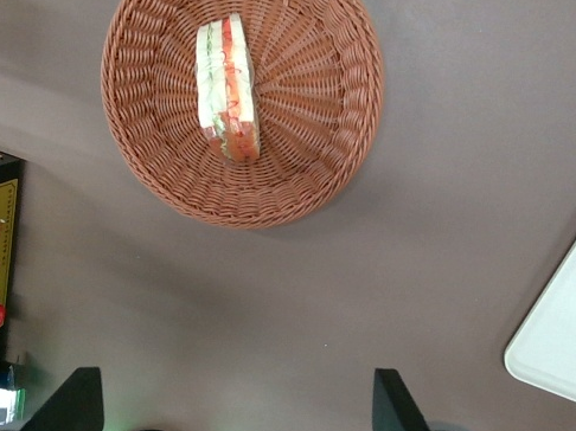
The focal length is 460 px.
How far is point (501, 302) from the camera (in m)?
0.555
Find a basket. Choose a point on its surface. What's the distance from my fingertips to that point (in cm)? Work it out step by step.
Where the fingertips would meet: pixel (241, 374), depth ≈ 16.3 cm
Basket: pixel (332, 149), depth ≈ 50.6 cm
Ahead = object depth - fingertip depth = 50.6 - 16.3 = 34.3 cm
Right of the fingertips ≈ 7.4 cm
Down from the fingertips ≈ -13.8 cm
Straight-line distance = √(ahead² + right² + down²) = √(34.3² + 7.4² + (-13.8)²) = 37.7 cm
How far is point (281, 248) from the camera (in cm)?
57.7
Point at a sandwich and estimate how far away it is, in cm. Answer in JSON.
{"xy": [226, 85], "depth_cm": 42.1}
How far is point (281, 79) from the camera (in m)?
0.502
